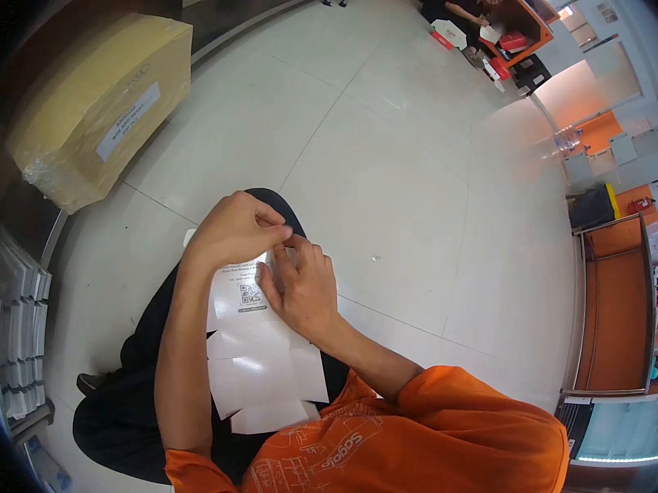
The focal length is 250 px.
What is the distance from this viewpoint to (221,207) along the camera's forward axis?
25.3 centimetres

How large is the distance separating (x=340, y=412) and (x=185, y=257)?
310mm

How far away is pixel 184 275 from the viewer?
0.21 meters

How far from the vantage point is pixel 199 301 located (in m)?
0.21

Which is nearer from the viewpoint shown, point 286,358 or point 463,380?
point 463,380

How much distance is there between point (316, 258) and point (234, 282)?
0.12 metres

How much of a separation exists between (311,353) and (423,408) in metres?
0.18

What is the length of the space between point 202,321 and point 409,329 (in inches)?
22.10

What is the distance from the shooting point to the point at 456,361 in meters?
0.68

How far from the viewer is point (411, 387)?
0.30 m

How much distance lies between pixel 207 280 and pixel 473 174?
103.7 centimetres

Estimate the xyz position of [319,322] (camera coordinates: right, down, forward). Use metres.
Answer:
(-0.013, 0.097, 0.311)

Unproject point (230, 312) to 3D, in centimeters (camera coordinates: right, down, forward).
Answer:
(-13.9, 9.2, 32.7)

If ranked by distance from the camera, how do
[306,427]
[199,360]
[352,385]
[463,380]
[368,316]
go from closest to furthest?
1. [199,360]
2. [463,380]
3. [306,427]
4. [352,385]
5. [368,316]

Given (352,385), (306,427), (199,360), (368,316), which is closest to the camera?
(199,360)

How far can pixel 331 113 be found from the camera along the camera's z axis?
683 mm

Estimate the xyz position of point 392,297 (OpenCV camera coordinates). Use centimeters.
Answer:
(16.5, 13.3, 63.5)

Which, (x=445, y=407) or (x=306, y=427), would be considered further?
(x=306, y=427)

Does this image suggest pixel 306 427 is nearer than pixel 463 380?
No

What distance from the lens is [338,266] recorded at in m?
0.59

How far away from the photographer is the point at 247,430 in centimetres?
30.0

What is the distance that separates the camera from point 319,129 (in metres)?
0.66

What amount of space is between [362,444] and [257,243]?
273mm
